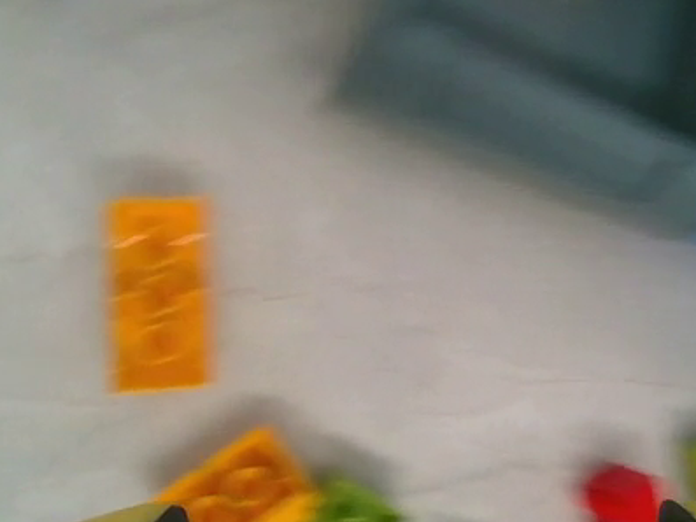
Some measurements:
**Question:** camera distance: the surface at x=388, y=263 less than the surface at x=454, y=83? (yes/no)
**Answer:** no

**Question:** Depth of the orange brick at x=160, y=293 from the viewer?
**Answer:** around 9.2 in

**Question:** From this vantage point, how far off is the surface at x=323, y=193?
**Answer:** around 10.6 in

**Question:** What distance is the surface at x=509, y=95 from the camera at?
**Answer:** around 8.9 in

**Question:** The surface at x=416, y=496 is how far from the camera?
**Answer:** around 10.6 in

